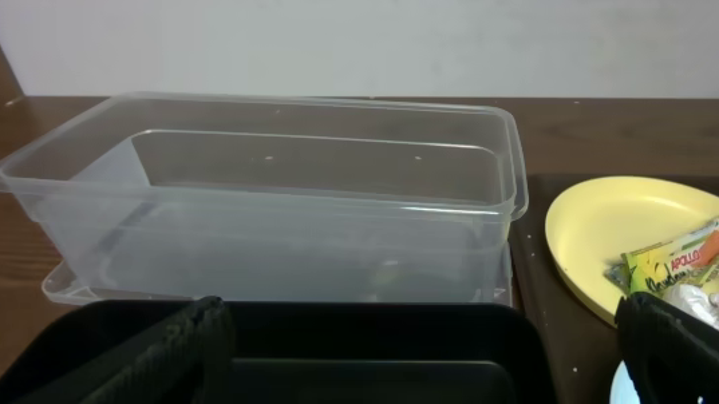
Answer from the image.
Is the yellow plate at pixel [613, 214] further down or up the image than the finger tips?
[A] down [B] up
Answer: B
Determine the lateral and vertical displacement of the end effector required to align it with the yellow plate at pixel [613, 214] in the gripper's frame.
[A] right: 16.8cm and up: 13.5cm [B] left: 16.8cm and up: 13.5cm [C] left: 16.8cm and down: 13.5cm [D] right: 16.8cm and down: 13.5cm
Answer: D
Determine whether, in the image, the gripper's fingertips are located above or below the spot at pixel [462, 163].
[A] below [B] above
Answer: A
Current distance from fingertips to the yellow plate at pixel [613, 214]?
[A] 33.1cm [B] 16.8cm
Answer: A
